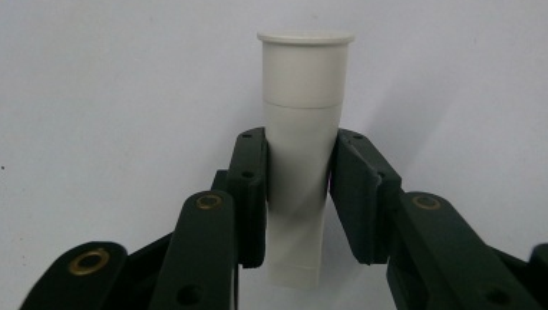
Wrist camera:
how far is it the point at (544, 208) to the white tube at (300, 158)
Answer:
The distance is about 11.6 centimetres.
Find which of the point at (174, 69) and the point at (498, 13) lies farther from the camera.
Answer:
The point at (174, 69) is more distant.
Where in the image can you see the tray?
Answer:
No tray in view, so I can't say.
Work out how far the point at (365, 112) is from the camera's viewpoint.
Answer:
Roughly 15.8 centimetres from the viewpoint.
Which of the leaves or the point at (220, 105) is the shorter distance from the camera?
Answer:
This photo doesn't show any leaves.
